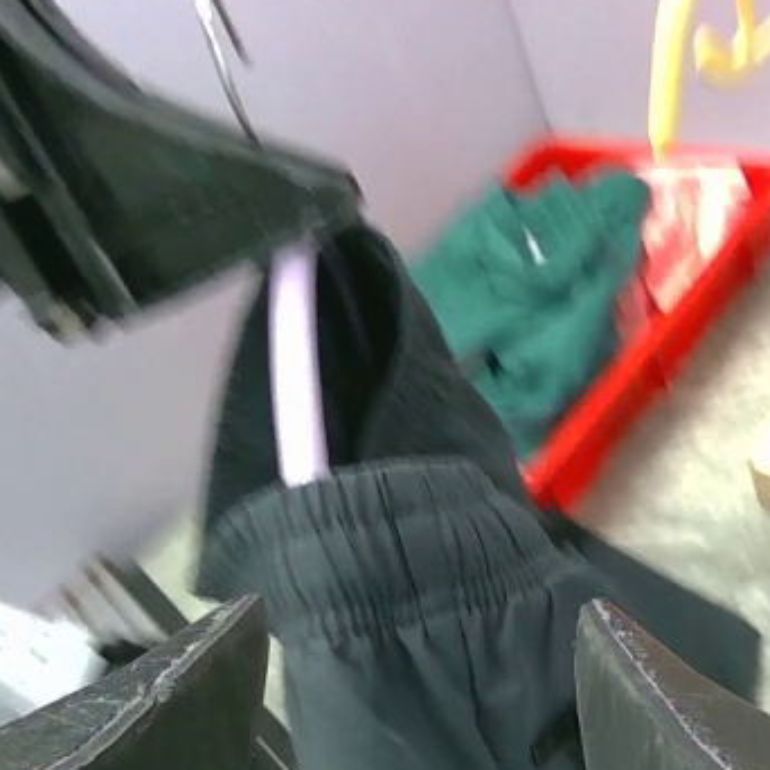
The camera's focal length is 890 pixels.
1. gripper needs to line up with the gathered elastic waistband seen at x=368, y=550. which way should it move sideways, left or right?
left
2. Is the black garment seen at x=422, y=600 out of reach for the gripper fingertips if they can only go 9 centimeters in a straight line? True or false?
false
